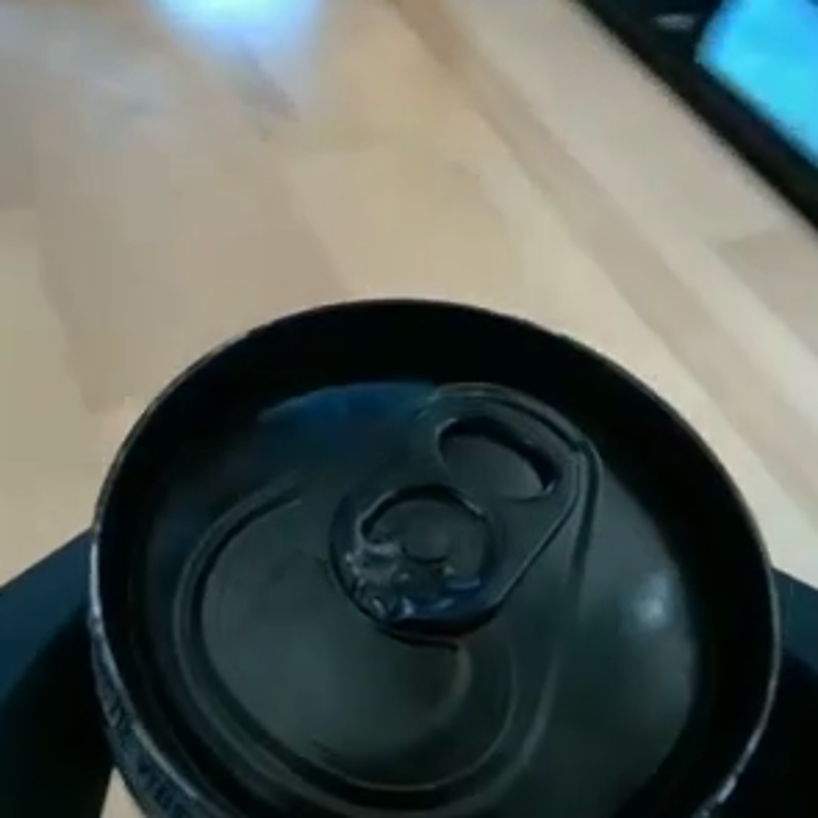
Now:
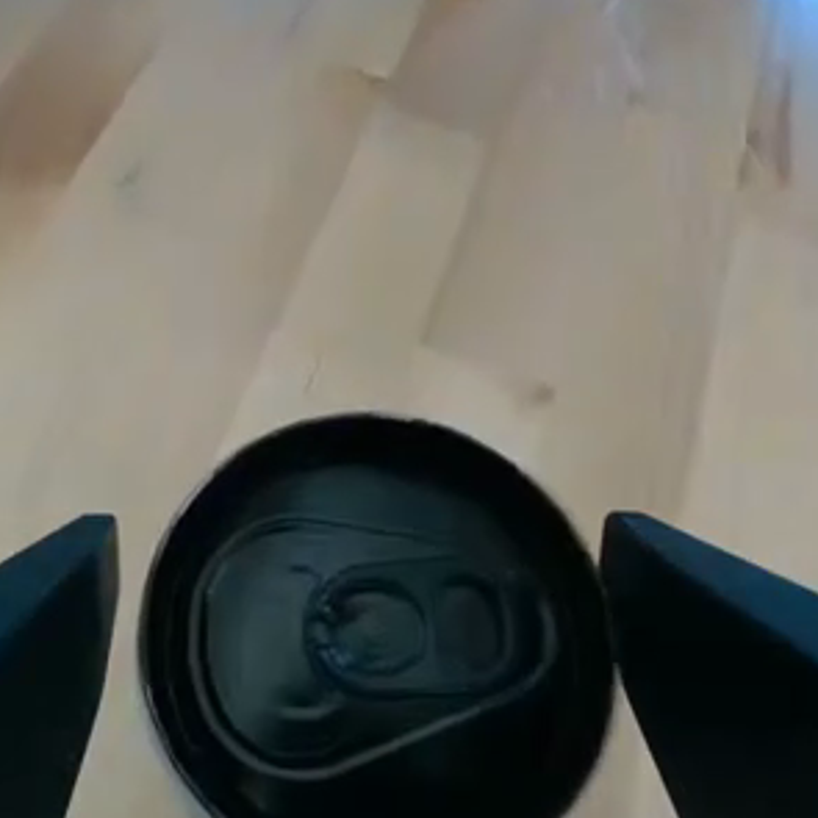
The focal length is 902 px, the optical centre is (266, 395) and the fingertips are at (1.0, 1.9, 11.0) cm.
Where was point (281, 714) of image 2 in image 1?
[431, 726]
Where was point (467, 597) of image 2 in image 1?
[467, 445]
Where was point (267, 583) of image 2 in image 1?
[263, 603]
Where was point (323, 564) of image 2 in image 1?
[302, 540]
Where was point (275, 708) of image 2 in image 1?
[420, 722]
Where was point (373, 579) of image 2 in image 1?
[378, 498]
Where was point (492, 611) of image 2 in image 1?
[499, 438]
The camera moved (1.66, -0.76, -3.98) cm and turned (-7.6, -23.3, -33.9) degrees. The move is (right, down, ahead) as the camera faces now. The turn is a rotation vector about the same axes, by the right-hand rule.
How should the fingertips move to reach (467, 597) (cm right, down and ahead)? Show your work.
Match in image 1: (467, 445)
Lens distortion: small
Corrected for the turn = (467, 445) rotated by (7.6, 23.3, 33.9) degrees = (847, 571)
Disparity in x = 847 - 467 = 380 px
Pixels from centre = 847 - 266 = 581 px
Depth = (focal length * move right - pixels from centre * move ahead) / disparity = (902 * 1.66 - 581 * (-3.98)) / 380 = (1497.32 - (-2312.38)) / 380 = 3809.7 / 380 = 10.0 cm
Right of the camera = (x - centre x) * depth / focal length = (467 - 266) * 10.0 / 902 = 2.2 cm
Down from the camera = (y - centre y) * depth / focal length = (597 - 395) * 10.0 / 902 = 2.2 cm
Offset = (right, down, depth) - fingertips = (2.2, 2.2, 10.0) - (1.0, 1.9, 11.0) = (1.2, 0.3, -1.0) cm
Between the fingers? yes
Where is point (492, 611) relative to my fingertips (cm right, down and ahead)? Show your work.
Match in image 1: (499, 438)
Lens distortion: small
Corrected for the turn = (499, 438) rotated by (7.6, 23.3, 33.9) degrees = (890, 588)
Disparity in x = 890 - 492 = 398 px
Pixels from centre = 890 - 266 = 624 px
Depth = (focal length * move right - pixels from centre * move ahead) / disparity = (902 * 1.66 - 624 * (-3.98)) / 398 = (1497.32 - (-2483.52)) / 398 = 3980.84 / 398 = 10.0 cm
Right of the camera = (x - centre x) * depth / focal length = (492 - 266) * 10.0 / 902 = 2.5 cm
Down from the camera = (y - centre y) * depth / focal length = (611 - 395) * 10.0 / 902 = 2.4 cm
Offset = (right, down, depth) - fingertips = (2.5, 2.4, 10.0) - (1.0, 1.9, 11.0) = (1.5, 0.5, -1.0) cm
Between the fingers? yes
